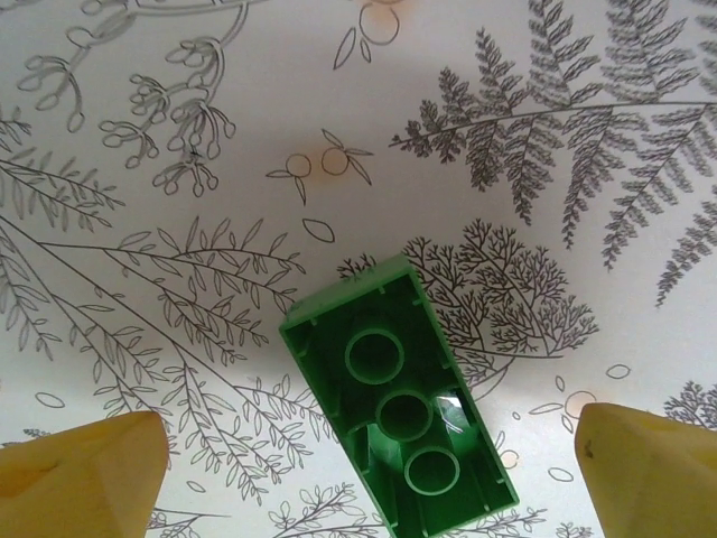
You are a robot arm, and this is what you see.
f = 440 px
find the forward offset of the green brick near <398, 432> from the fingertips along the approach axis
I need it in centimetres. -> 0.6
Lateral offset, tool tip to the green brick in centimetres? -> right 0.7
Vertically, in the gripper's view, how far is the green brick from the jaws' center line in centimetres? -> down 0.7
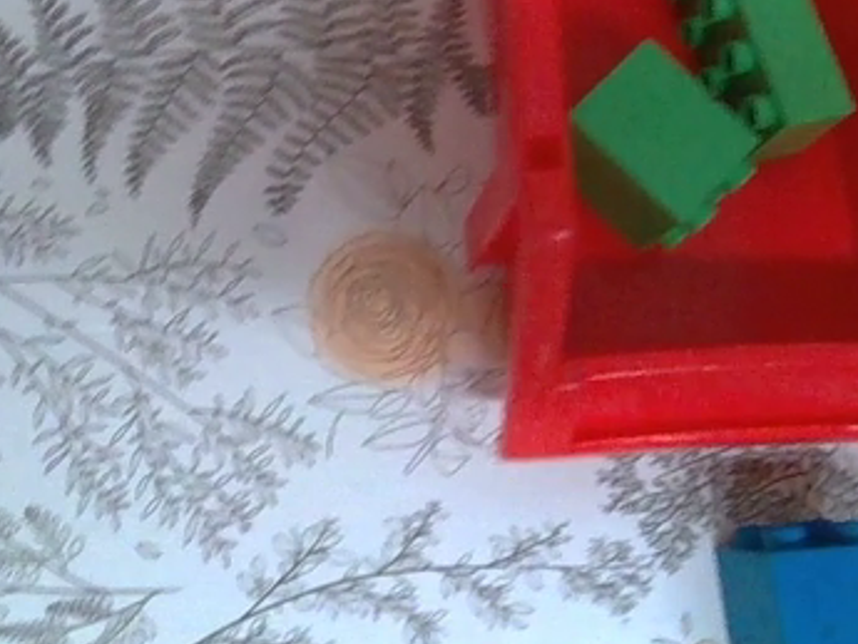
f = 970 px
find the forward offset of the blue lego from the fingertips along the approach axis
I need it in centimetres. -> 8.0
Lateral offset, tool tip to the blue lego in centimetres? -> right 9.2
Vertically, in the gripper's view, how far is the blue lego from the jaws' center line in centimetres? -> down 10.2
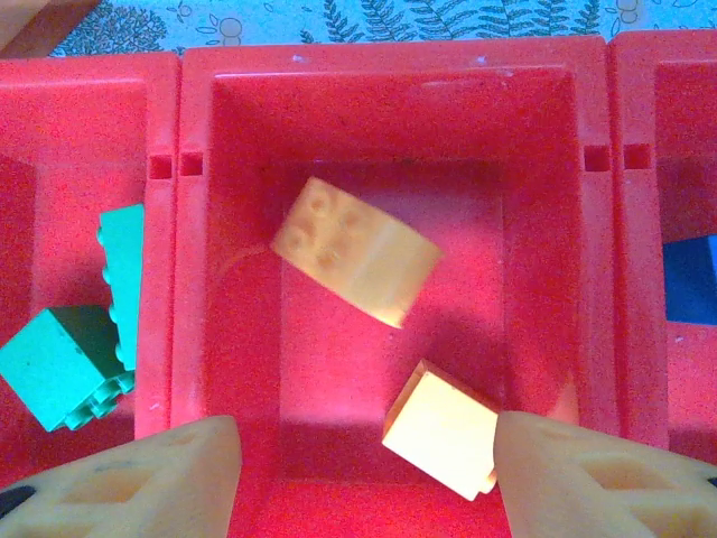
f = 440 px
find the forward offset of the tray near <393, 58> from the fingertips along the approach axis
I need it in centimetres. -> 6.6
Lateral offset, tool tip to the tray near <393, 58> in centimetres? -> right 0.8
Vertically, in the gripper's view, how far is the tray near <393, 58> from the jaws' center line in centimetres? -> up 7.3
